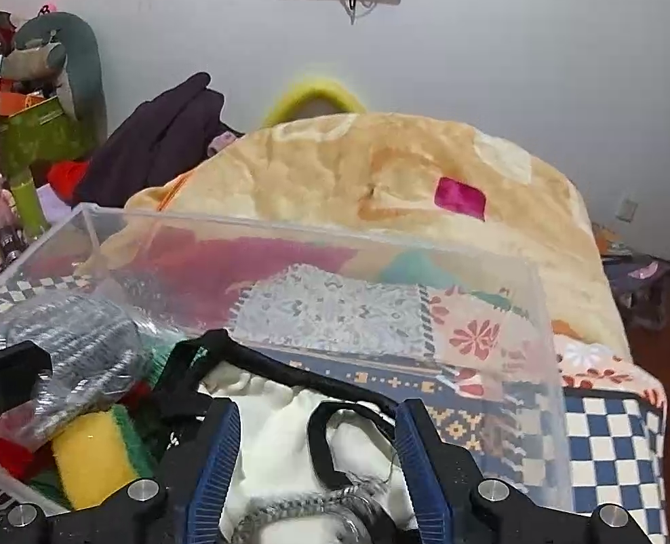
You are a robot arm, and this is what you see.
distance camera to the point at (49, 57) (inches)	46.2
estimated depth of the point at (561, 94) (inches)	48.7
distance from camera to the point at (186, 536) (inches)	2.5
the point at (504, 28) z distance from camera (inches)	45.3
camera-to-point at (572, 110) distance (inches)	49.5
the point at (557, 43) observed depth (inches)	44.6
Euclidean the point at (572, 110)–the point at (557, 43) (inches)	10.0
